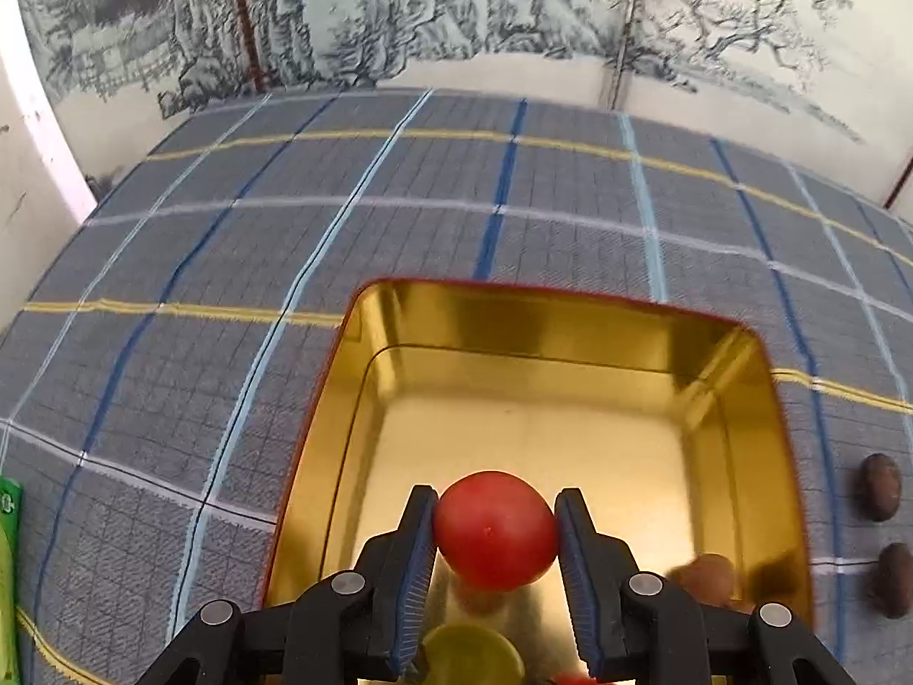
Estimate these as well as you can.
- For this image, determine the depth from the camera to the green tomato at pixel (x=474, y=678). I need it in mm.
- 113 millimeters
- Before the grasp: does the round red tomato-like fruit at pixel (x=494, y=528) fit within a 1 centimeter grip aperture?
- no
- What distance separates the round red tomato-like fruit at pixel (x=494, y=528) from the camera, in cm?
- 9.8 centimeters
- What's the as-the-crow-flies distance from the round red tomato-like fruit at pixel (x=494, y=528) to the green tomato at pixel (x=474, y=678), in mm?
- 58 millimeters
